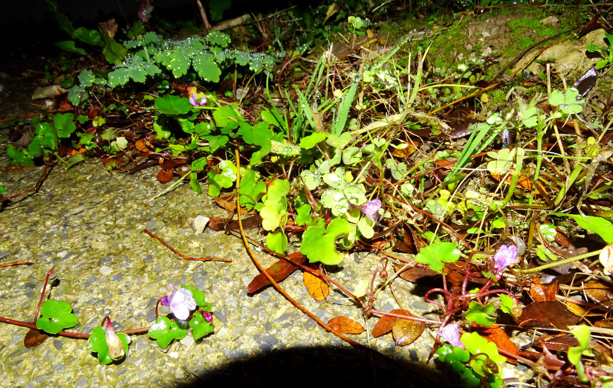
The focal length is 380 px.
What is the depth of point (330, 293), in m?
0.203
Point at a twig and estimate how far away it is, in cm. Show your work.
Position in the image: (187, 256)
Edges: (144, 232), (231, 262)
Span in the image = √((231 − 144)² + (262 − 232)²) = 92 px
True span ≈ 5.3 cm
Distance = focal length × true span ÷ span in the image = 380 × 5.3 ÷ 92 = 21.9 cm
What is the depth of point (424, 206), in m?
0.231
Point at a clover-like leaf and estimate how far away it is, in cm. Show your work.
Position in the image: (325, 242)
Edges: (306, 256), (349, 223)
Span in the image = √((349 − 306)² + (256 − 223)²) = 54 px
True span ≈ 2.8 cm
Distance = focal length × true span ÷ span in the image = 380 × 2.8 ÷ 54 = 19.7 cm
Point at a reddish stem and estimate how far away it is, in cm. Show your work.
Position in the image: (42, 294)
Edges: (34, 326), (51, 268)
Span in the image = √((51 − 34)² + (326 − 268)²) = 60 px
True span ≈ 3.3 cm
Distance = focal length × true span ÷ span in the image = 380 × 3.3 ÷ 60 = 20.9 cm
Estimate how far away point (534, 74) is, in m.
0.273
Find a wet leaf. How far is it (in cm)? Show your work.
Position in the image: (547, 315)
Edges: (520, 315), (580, 318)
Span in the image = √((580 − 520)² + (318 − 315)²) = 60 px
True span ≈ 2.9 cm
Distance = focal length × true span ÷ span in the image = 380 × 2.9 ÷ 60 = 18.4 cm
